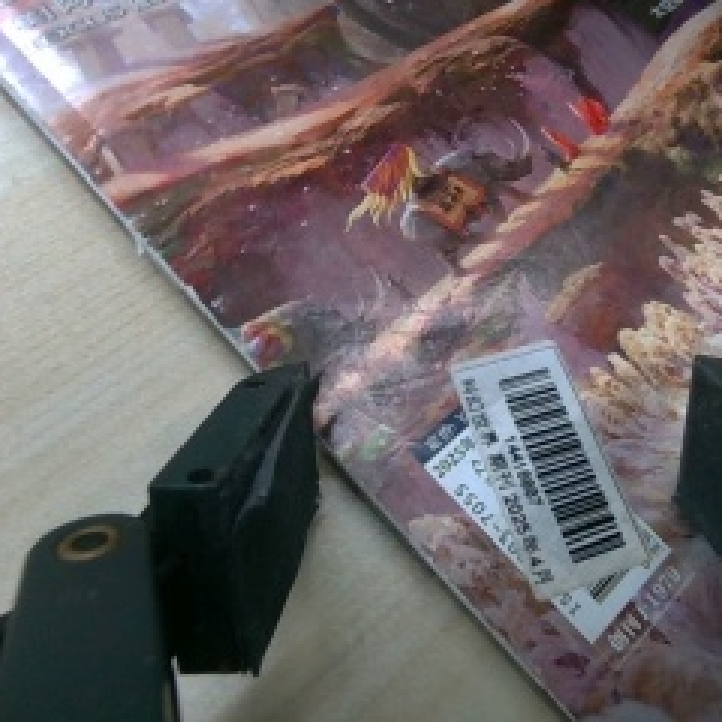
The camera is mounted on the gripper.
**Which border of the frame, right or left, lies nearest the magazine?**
right

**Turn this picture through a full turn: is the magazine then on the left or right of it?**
right

